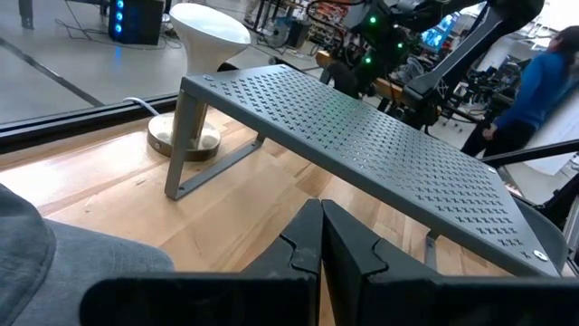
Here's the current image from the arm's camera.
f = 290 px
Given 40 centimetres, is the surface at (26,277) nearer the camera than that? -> yes
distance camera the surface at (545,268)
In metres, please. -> approx. 0.209 metres
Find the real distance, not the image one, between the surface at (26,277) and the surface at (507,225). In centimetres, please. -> approx. 35.1 centimetres
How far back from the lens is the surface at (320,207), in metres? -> approx. 0.096 metres
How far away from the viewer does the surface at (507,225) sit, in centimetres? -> approx. 24.5 centimetres
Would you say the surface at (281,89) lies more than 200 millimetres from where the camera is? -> yes
